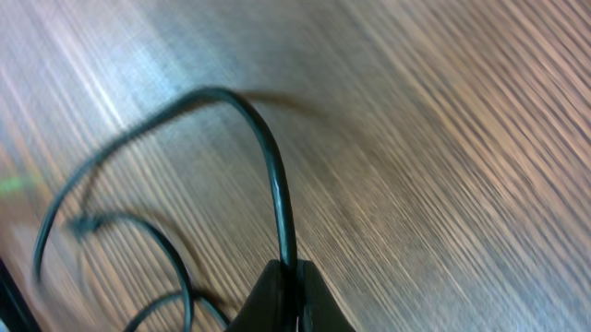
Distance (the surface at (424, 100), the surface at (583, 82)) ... 0.047m
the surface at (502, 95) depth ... 0.104m
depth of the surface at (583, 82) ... 0.095m
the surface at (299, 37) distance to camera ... 0.128m
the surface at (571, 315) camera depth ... 0.107m
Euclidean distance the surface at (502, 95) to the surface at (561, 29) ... 0.024m
